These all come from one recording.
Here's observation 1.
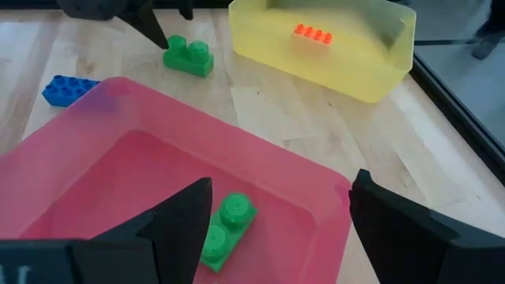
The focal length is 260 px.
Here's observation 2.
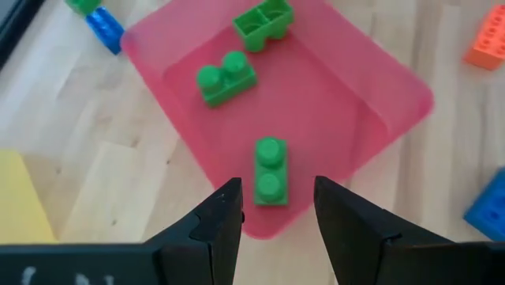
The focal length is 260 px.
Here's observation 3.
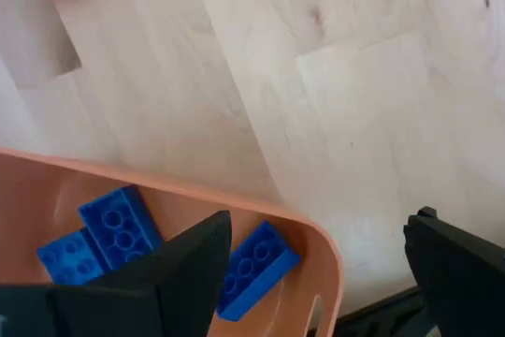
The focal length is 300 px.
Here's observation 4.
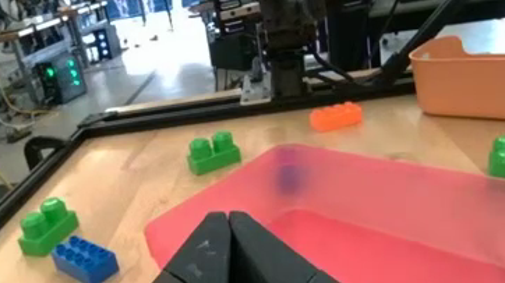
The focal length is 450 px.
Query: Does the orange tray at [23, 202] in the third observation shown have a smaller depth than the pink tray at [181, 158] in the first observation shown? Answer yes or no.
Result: Yes
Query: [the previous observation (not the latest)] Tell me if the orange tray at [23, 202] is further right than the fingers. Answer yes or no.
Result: No
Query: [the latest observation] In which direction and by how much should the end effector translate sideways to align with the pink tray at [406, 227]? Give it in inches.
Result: right by 6.7
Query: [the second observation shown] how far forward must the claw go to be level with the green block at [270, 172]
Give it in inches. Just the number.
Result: 4.3
